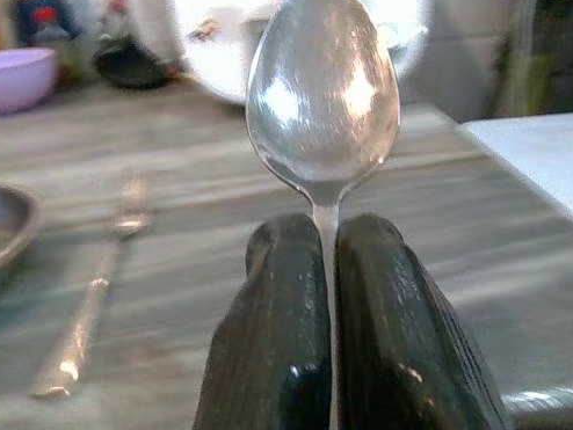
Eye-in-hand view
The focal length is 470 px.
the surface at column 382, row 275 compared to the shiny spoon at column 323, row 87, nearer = surface at column 382, row 275
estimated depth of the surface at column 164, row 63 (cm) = 67.3
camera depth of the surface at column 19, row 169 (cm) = 41.4
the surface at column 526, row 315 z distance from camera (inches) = 8.4
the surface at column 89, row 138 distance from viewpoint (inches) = 19.0
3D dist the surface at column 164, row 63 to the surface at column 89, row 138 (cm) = 23.9
